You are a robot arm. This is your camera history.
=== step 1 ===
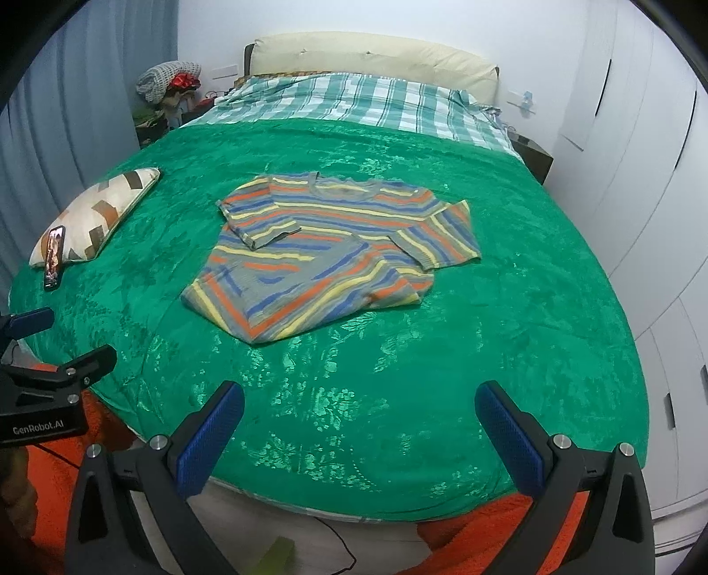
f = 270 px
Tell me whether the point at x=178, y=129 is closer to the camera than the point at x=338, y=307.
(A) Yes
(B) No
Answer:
B
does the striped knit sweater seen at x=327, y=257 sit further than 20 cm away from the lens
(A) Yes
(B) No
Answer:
A
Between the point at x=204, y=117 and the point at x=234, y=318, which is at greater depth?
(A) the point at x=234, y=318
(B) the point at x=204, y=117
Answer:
B
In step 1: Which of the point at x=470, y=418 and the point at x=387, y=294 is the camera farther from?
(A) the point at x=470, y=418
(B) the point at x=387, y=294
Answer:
B
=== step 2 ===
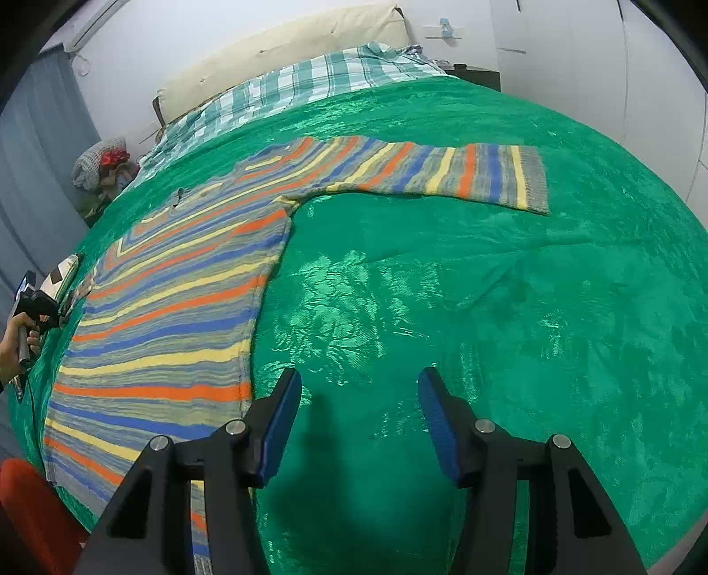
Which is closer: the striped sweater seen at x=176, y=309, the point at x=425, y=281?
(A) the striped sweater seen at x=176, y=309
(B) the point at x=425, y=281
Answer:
B
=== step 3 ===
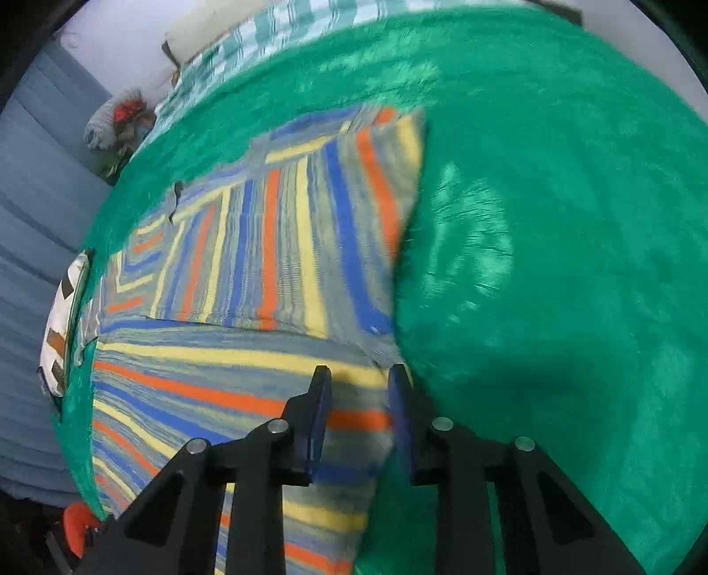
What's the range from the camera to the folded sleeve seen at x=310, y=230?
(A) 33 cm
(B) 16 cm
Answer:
B
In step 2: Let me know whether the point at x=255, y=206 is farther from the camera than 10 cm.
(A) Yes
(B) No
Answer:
A
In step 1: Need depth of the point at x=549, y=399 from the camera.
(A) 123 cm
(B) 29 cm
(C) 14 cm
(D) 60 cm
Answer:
B
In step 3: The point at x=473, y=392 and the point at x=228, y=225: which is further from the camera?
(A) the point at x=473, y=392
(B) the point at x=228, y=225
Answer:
B
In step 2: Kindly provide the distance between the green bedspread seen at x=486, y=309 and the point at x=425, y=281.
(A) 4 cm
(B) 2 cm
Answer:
A
